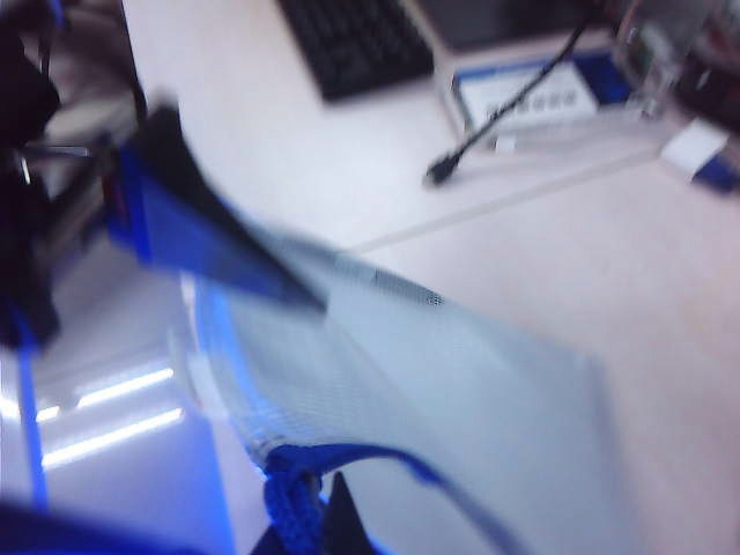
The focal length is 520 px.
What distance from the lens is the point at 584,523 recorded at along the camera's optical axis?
36.8 centimetres

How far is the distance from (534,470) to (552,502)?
0.078 feet

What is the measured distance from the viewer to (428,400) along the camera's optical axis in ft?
1.367

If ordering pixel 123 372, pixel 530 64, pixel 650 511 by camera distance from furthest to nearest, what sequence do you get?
1. pixel 530 64
2. pixel 123 372
3. pixel 650 511

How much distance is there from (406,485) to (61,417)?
0.274 meters

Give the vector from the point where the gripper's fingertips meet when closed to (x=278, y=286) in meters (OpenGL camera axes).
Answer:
(-0.023, 0.034, -0.076)

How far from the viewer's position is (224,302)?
0.467m

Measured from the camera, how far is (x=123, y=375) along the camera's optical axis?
43.4 cm

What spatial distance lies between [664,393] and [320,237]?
32.2 centimetres

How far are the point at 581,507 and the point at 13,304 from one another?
36.7cm

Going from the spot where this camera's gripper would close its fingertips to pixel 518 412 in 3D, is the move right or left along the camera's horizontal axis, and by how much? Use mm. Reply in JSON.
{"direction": "right", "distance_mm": 120}

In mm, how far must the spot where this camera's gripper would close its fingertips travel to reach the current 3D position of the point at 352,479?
310

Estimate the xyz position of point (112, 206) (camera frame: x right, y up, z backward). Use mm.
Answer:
(-90, 24, -181)

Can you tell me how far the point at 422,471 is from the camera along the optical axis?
0.388 meters

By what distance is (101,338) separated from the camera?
452 mm

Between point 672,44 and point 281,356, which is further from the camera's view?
point 672,44

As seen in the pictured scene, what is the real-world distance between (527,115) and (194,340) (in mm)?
403

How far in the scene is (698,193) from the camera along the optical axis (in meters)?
0.527

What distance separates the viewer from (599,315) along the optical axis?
45.6 centimetres

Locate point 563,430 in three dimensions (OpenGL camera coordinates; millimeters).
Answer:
(143, -118, -403)

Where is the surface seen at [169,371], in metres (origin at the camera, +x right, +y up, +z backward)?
(-0.170, -0.079, -0.434)

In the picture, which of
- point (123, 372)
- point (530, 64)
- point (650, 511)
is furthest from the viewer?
point (530, 64)

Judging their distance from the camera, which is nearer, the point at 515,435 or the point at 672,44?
the point at 515,435

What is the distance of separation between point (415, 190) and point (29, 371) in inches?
15.02

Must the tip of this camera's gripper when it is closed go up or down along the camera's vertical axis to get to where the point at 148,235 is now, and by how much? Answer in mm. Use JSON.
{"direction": "up", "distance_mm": 51}

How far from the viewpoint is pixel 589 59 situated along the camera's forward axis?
0.607m

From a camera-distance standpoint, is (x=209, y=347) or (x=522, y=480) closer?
(x=522, y=480)
